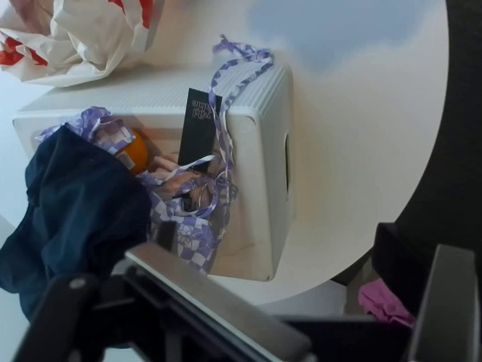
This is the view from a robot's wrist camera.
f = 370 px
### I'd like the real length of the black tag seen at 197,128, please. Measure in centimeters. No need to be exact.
8 centimeters.

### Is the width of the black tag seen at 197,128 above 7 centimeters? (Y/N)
N.

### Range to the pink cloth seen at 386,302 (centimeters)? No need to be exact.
124 centimeters.

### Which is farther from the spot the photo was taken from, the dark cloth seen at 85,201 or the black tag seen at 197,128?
The black tag.

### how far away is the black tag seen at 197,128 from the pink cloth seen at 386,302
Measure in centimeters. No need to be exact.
112 centimeters.

